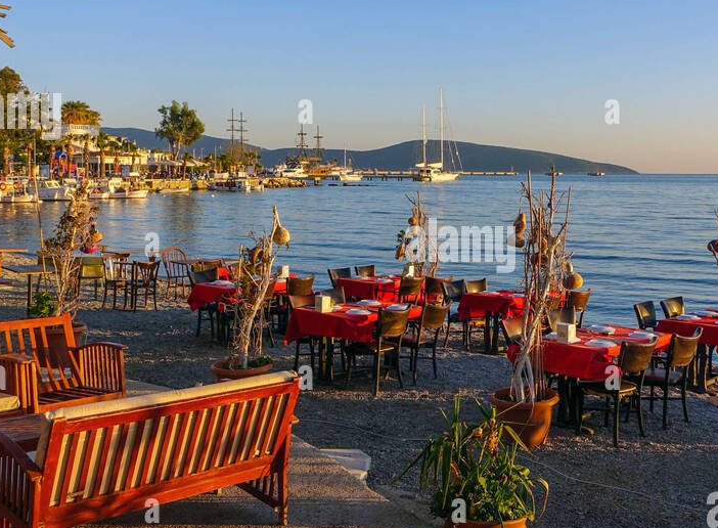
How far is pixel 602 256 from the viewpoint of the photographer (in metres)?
34.1

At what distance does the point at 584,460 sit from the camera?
6.80 metres

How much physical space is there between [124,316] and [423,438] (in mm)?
8908

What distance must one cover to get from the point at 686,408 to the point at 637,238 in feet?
116

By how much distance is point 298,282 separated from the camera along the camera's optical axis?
12259mm

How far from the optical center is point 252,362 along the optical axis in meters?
8.19

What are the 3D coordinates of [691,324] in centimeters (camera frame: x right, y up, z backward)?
(429, -78, -963)

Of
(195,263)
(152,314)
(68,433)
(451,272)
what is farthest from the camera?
(451,272)

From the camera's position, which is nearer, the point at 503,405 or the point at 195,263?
the point at 503,405

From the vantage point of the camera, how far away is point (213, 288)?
12.2m

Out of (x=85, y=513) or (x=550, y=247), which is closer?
(x=85, y=513)

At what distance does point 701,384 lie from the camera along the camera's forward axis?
31.3 ft

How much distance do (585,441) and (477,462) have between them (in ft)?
10.8

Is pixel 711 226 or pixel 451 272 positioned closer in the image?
pixel 451 272

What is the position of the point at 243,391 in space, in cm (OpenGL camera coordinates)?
(-57, -64, -403)

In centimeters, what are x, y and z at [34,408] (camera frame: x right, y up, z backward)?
(-206, -94, -532)

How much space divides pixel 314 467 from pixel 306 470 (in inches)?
3.6

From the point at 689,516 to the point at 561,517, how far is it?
3.25 ft

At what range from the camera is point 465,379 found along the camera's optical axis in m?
9.96

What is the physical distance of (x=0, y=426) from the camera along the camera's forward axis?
4757 millimetres

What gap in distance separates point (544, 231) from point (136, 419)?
13.5 feet

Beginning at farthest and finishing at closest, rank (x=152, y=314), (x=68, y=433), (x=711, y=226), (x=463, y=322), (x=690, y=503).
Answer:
(x=711, y=226), (x=152, y=314), (x=463, y=322), (x=690, y=503), (x=68, y=433)

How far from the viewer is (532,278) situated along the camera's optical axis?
6967 mm
